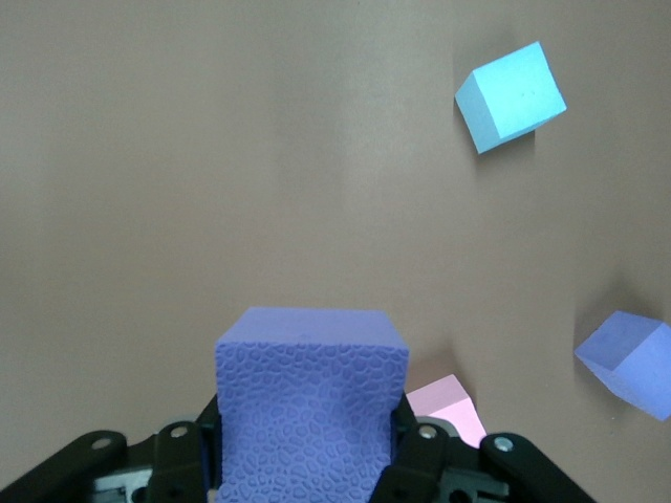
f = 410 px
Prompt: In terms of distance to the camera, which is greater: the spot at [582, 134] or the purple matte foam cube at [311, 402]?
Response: the spot at [582, 134]

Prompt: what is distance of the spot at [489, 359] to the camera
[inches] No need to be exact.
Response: around 16 inches

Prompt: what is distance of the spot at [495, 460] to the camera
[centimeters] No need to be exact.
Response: around 10 centimeters

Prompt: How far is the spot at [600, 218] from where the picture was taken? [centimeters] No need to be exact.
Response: around 39 centimeters

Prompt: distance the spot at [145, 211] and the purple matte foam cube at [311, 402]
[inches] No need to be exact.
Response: around 14 inches

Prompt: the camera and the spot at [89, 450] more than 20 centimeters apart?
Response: no

